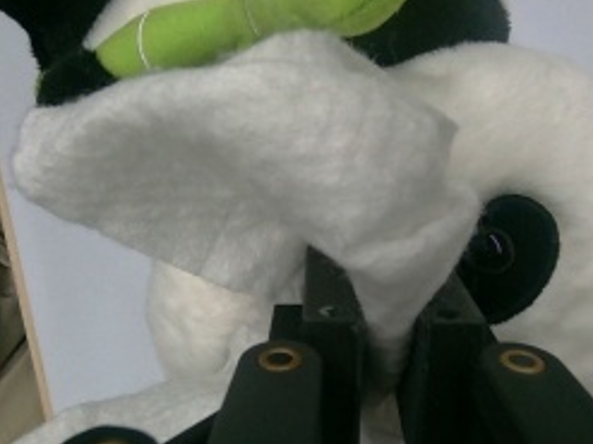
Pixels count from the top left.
> please estimate depth for the spot at pixel column 150, row 138
Answer in centimeters. Roughly is fine. Spell it out.
Seven centimetres
> Measure how far the spot at pixel column 286, row 366 and the spot at pixel column 150, row 138 are from each other. Answer in centimeters. Roughly is fine. Spell it out.
Four centimetres
> From the camera, how far is the spot at pixel column 248, row 375? Answer in centimeters. Roughly is fine. Spell it out.
Seven centimetres
> In terms of depth, which comes first from the camera: the spot at pixel column 212, row 248 or the spot at pixel column 78, row 133?
The spot at pixel column 78, row 133
